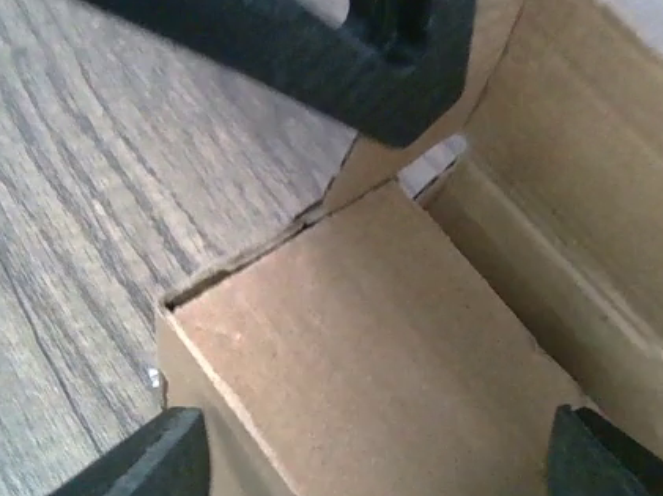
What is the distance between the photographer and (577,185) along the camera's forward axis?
0.332 ft

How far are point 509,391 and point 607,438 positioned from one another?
0.026 meters

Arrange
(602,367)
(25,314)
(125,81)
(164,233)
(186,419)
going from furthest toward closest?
1. (125,81)
2. (164,233)
3. (25,314)
4. (602,367)
5. (186,419)

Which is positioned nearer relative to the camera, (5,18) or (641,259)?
(641,259)

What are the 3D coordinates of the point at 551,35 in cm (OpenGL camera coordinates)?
(3.3, 3.2, -8.9)

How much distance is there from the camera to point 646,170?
0.292ft

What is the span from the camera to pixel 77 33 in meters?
0.231

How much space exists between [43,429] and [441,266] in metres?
0.119

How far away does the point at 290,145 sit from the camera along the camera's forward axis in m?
0.228

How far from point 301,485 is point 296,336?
0.076 feet

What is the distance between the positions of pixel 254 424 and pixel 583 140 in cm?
6.9

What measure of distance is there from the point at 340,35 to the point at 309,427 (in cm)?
6.2

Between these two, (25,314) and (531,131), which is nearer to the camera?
(531,131)

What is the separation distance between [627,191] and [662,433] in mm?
49

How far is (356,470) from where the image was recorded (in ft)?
0.327

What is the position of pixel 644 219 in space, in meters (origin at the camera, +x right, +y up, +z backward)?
(0.050, 0.004, -0.094)

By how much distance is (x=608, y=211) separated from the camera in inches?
3.89

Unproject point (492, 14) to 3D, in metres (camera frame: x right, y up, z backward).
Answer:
(0.024, 0.035, -0.089)

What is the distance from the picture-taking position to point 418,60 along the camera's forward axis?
79mm

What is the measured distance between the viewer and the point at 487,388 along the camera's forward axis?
0.105 m

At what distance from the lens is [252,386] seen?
0.100 meters

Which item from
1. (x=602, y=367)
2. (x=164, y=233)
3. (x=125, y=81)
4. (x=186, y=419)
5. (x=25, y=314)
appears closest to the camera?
(x=186, y=419)

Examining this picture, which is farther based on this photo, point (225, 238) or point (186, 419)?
point (225, 238)
